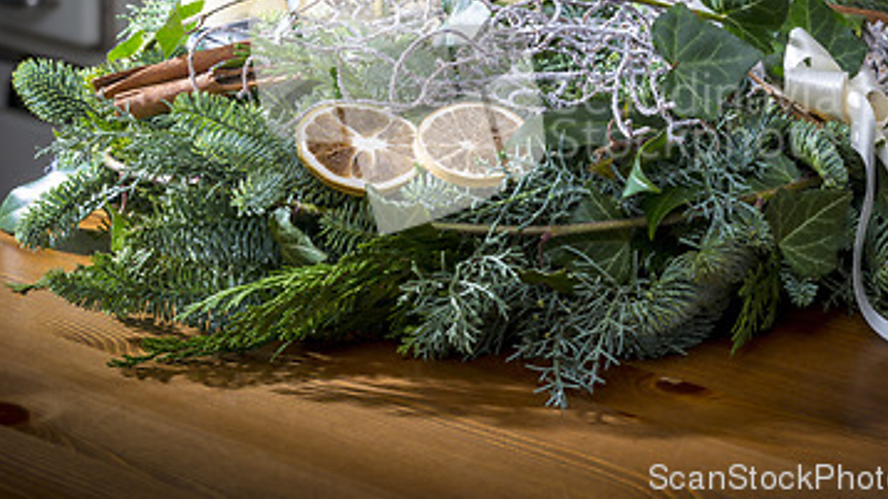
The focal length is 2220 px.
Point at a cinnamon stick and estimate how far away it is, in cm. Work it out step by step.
Position in the image: (164, 70)
Edge pixels: (95, 88), (246, 48)
Size in the image = √((246 - 95)² + (88 - 48)²) = 156 px
Actual size ≈ 8.2 cm
Distance = focal length × actual size / size in the image = 2220 × 8.2 / 156 = 116.7 cm
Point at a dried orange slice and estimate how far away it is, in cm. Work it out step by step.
Position in the image: (358, 147)
Edge pixels: (298, 132), (415, 160)
Size in the image = √((415 - 298)² + (160 - 132)²) = 120 px
Actual size ≈ 5.9 cm
Distance = focal length × actual size / size in the image = 2220 × 5.9 / 120 = 109.2 cm
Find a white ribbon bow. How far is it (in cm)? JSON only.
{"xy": [874, 142], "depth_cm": 108.5}
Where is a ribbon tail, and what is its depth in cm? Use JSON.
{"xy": [859, 247], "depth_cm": 108.6}
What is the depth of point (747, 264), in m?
1.075
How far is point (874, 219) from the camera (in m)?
1.114
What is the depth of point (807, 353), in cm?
106.9
